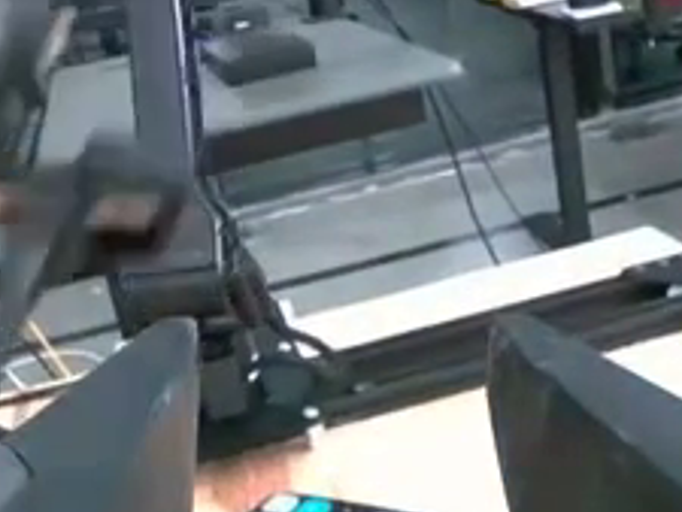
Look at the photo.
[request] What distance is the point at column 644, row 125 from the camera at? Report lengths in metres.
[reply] I'd estimate 3.645 metres.
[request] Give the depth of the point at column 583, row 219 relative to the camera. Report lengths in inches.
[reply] It's 110.0 inches away.
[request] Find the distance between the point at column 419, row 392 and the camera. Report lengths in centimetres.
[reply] 68.9 centimetres from the camera.
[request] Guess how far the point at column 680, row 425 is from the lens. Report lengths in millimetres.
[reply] Approximately 80 millimetres.
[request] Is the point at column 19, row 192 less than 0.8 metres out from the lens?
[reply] Yep
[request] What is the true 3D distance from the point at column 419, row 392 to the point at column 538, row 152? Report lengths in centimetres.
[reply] Just about 307.1 centimetres.
